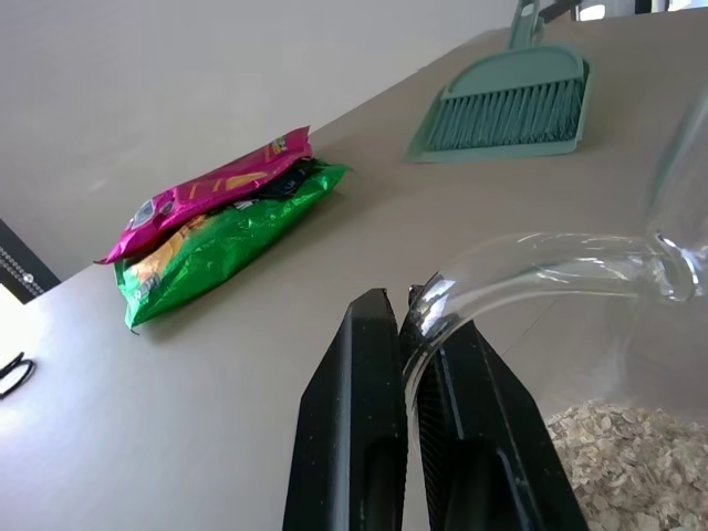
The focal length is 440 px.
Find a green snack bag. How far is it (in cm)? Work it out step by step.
Location: (229, 237)
Edge pixels: (125, 297), (343, 174)
Size in pixels = √((343 − 125)² + (297 − 174)²) = 250 px
True size ≈ 18.9 cm
Depth = focal length × true size / size in pixels = 440 × 18.9 / 250 = 33.3 cm
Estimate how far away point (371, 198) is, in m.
0.347
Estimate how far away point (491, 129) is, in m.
0.356
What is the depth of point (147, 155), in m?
0.550
